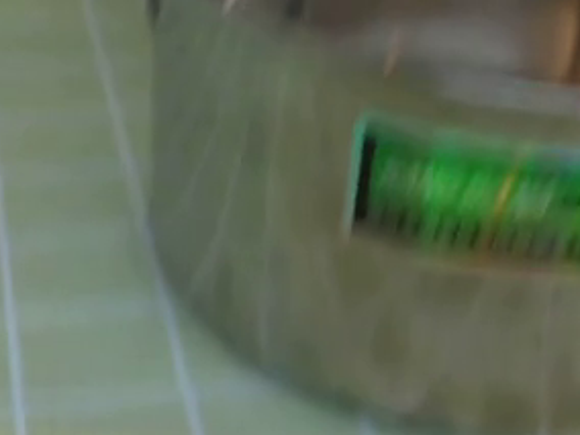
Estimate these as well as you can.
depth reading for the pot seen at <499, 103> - 28.8 centimetres.
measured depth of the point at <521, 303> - 33.5 centimetres.
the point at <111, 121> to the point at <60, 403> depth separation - 13.9 centimetres.
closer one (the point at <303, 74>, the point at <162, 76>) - The point at <303, 74>.
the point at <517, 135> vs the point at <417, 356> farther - The point at <417, 356>.
